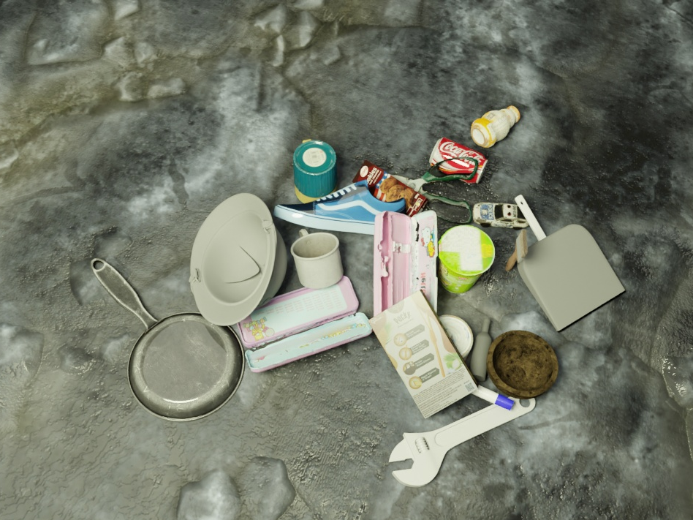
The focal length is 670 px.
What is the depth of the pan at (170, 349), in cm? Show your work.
Edge pixels: (92, 270), (243, 353)
Physical span ≈ 29.0 cm
Apparent span = √((243 − 92)² + (353 − 270)²) = 172 px
Distance = focal length × physical span ÷ apparent span = 670 × 29.0 ÷ 172 = 113.0 cm
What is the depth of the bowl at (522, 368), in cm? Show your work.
Edge pixels: (486, 364), (558, 364)
Physical span ≈ 12.3 cm
Apparent span = 558 − 486 = 72 px
Distance = focal length × physical span ÷ apparent span = 670 × 12.3 ÷ 72 = 114.5 cm
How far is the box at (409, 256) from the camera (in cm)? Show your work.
Edge pixels: (379, 213), (378, 314)
Physical span ≈ 17.3 cm
Apparent span = √((379 − 378)² + (314 − 213)²) = 101 px
Distance = focal length × physical span ÷ apparent span = 670 × 17.3 ÷ 101 = 114.8 cm
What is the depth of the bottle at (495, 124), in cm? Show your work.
Edge pixels: (473, 141), (518, 109)
Physical span ≈ 11.4 cm
Apparent span = √((518 − 473)² + (141 − 109)²) = 55 px
Distance = focal length × physical span ÷ apparent span = 670 × 11.4 ÷ 55 = 138.9 cm
